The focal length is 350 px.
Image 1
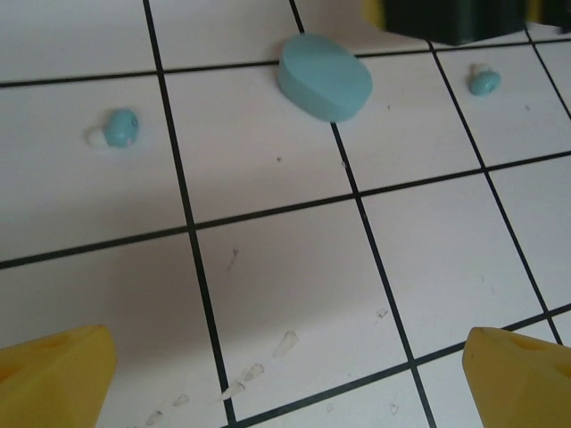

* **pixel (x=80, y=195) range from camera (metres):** 0.183
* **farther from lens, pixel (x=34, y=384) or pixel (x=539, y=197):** pixel (x=539, y=197)
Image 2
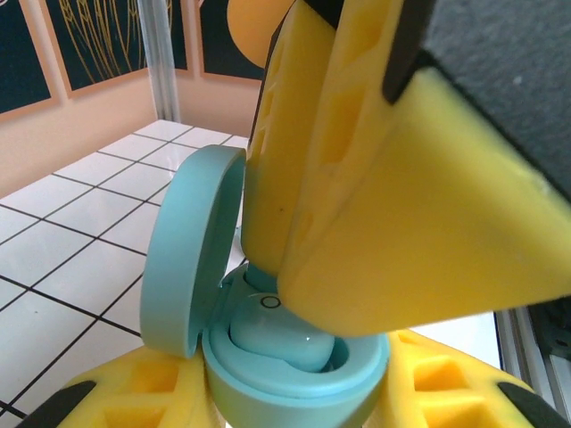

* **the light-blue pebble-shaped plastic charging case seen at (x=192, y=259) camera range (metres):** 0.053
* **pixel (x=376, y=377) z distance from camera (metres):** 0.063
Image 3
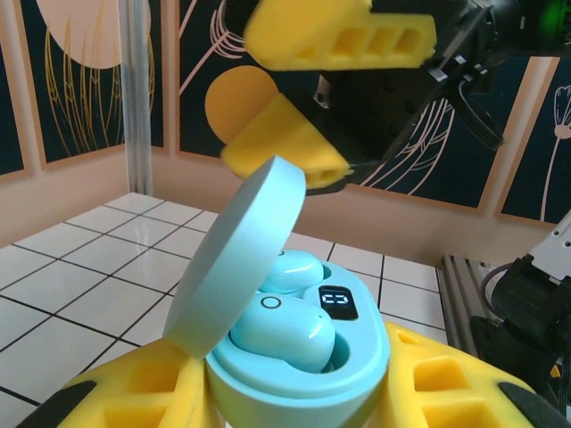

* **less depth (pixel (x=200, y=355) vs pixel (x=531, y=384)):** pixel (x=200, y=355)
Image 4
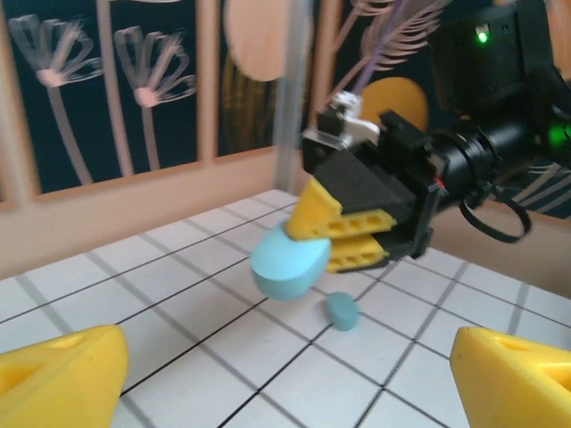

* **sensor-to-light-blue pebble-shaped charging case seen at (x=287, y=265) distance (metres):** 0.207
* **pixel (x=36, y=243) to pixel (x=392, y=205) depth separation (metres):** 0.336
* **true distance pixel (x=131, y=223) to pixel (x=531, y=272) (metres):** 0.776
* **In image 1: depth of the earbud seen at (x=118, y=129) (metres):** 0.184
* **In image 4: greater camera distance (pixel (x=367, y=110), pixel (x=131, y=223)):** pixel (x=367, y=110)
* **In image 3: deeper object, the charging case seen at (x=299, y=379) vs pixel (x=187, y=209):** pixel (x=187, y=209)
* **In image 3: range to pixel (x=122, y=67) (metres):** 0.761
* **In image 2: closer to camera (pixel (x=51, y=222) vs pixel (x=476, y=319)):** pixel (x=476, y=319)
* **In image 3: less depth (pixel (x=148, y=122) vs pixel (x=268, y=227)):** pixel (x=268, y=227)
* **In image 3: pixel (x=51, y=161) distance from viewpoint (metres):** 0.643
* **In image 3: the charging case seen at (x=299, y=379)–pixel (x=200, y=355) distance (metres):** 0.019
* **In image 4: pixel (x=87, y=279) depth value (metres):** 0.528
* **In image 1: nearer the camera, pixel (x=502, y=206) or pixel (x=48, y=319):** pixel (x=48, y=319)
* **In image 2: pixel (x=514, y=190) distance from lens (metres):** 0.034
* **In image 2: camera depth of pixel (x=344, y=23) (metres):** 0.051
